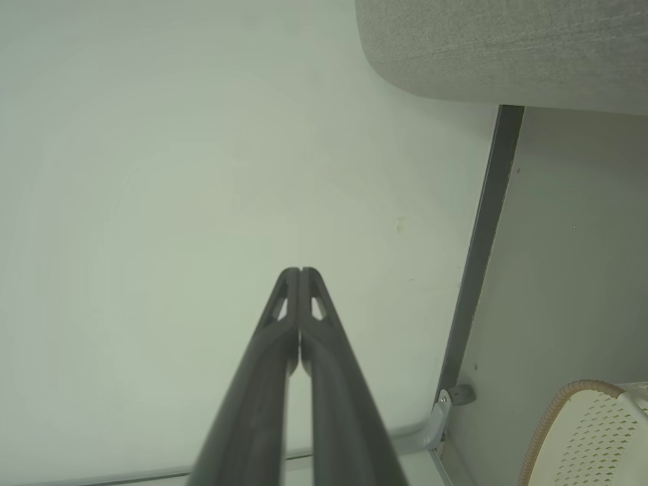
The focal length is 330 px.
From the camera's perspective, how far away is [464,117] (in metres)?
0.572

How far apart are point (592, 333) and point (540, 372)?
0.143 meters

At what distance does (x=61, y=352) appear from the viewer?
1.921ft

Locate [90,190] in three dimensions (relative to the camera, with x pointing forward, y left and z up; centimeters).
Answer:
(49.3, 36.1, 8.2)

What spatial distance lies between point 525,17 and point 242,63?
40.0cm

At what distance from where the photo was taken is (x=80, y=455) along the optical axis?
2.304 feet

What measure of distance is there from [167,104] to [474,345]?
0.804 meters

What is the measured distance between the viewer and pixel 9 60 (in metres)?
0.406

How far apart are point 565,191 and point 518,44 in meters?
0.430

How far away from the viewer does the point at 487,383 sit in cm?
73.7

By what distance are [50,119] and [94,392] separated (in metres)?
0.535

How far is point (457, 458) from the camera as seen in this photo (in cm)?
85.9

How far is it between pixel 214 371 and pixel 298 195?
1.388 ft

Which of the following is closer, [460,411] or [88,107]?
[88,107]

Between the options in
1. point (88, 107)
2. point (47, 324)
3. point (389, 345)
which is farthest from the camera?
point (389, 345)

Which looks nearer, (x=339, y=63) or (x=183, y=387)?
(x=339, y=63)

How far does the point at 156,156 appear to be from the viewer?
19.68 inches

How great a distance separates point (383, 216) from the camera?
619 millimetres

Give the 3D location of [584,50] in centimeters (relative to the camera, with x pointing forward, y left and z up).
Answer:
(16.1, -12.7, 9.4)

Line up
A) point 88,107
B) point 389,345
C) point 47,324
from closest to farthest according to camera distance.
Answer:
point 88,107
point 47,324
point 389,345

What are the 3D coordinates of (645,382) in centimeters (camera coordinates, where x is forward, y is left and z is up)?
(34.5, -36.2, -15.5)

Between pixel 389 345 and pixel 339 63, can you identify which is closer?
pixel 339 63

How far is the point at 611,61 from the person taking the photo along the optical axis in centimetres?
15.6
